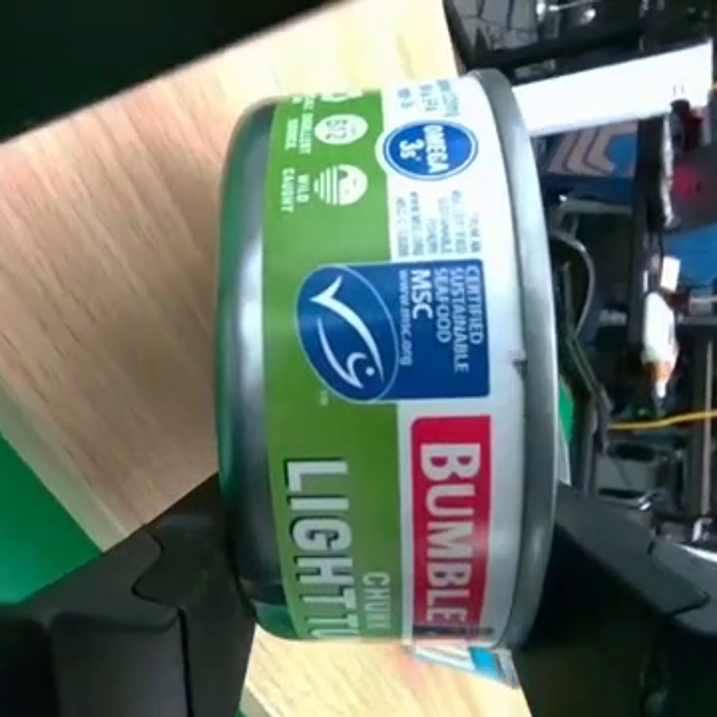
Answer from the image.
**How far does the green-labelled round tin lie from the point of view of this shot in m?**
0.071 m.

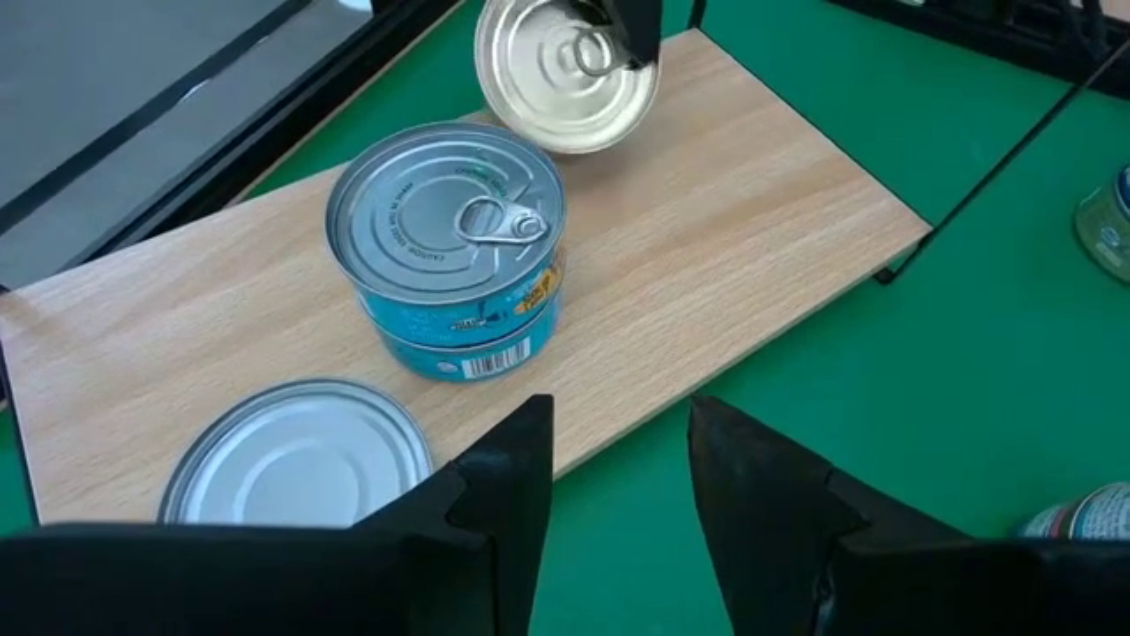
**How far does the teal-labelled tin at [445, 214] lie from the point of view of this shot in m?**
0.206 m.

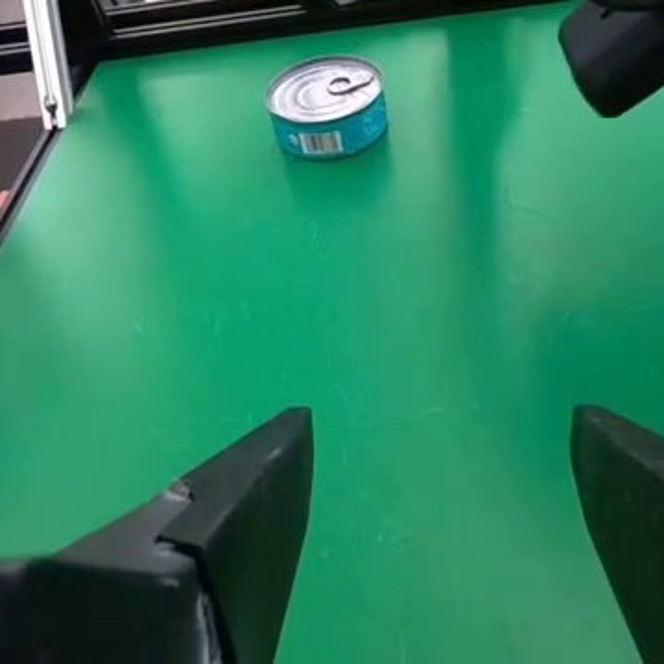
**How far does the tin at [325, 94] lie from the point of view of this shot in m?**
0.414 m.

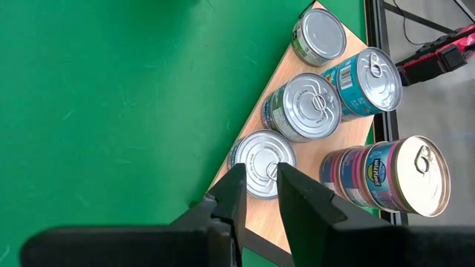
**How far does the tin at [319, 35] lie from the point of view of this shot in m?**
0.364 m.

